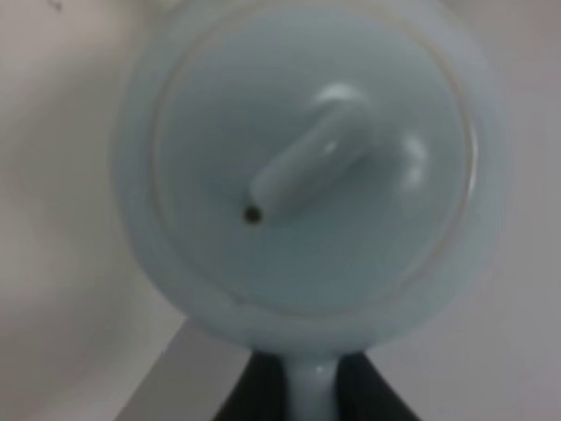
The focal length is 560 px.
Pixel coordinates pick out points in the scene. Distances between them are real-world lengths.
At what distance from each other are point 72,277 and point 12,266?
28mm

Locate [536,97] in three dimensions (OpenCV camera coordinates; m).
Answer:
(0.138, -0.061, 0.306)

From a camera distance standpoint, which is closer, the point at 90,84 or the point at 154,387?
the point at 90,84

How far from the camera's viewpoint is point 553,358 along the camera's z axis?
0.306 metres

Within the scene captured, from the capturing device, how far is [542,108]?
0.306m

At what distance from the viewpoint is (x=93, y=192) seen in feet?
0.667

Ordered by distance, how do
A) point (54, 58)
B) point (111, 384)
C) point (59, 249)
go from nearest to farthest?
1. point (54, 58)
2. point (59, 249)
3. point (111, 384)

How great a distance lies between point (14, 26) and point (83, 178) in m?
0.058

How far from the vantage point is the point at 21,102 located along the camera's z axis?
0.164 meters

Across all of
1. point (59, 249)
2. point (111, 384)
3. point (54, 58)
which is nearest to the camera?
point (54, 58)

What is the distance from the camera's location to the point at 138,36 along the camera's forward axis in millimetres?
188

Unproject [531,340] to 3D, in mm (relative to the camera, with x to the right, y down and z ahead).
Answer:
(136, 70, 306)

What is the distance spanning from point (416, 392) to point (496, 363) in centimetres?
4.6

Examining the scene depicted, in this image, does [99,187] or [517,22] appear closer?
[99,187]

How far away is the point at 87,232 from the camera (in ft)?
0.688

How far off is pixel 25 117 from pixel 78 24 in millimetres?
31

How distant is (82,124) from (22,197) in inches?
1.17

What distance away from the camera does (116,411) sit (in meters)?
0.275

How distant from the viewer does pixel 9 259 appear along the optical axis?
18.6cm

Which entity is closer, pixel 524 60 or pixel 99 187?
pixel 99 187

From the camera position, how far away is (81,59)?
0.174 metres

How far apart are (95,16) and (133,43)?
0.72 inches

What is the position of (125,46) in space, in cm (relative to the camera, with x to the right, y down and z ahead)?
(-5.0, -5.3, 18.6)
